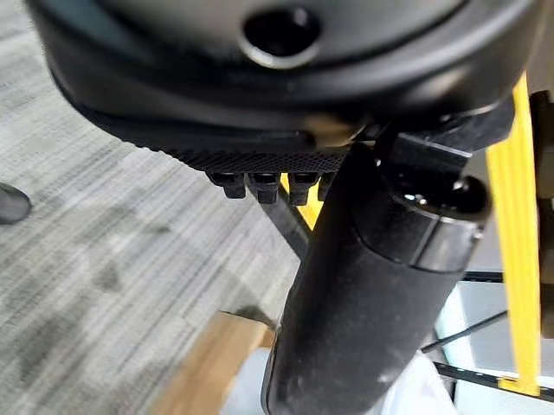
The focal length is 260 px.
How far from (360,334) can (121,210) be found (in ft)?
1.972

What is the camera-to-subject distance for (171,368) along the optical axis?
0.577 m

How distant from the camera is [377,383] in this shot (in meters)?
0.076

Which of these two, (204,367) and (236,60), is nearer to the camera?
(236,60)

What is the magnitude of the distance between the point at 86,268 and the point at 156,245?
4.99 inches

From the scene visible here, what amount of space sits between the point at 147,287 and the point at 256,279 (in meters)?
0.289

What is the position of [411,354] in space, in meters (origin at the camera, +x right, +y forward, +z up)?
(0.034, 0.072, -0.036)

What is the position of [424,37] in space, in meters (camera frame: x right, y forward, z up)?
(0.022, 0.041, 0.029)

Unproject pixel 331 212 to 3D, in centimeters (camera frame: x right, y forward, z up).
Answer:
(1.1, 6.7, 0.2)

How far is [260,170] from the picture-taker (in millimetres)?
100

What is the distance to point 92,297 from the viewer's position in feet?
1.639

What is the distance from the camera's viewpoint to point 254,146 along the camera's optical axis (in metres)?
0.061

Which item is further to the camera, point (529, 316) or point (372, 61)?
point (529, 316)

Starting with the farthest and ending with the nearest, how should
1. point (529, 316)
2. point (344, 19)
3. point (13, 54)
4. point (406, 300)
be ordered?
point (529, 316), point (13, 54), point (406, 300), point (344, 19)

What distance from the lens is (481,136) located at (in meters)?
0.054

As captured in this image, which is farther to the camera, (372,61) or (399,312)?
(399,312)

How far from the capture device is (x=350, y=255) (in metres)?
0.064

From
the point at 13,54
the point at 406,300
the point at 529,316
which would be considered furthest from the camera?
the point at 529,316

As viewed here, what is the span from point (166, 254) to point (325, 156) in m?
0.593

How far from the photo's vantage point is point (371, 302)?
0.065m

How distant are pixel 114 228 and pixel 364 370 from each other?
0.594m

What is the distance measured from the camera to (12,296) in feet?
1.402

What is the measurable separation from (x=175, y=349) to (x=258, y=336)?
206mm
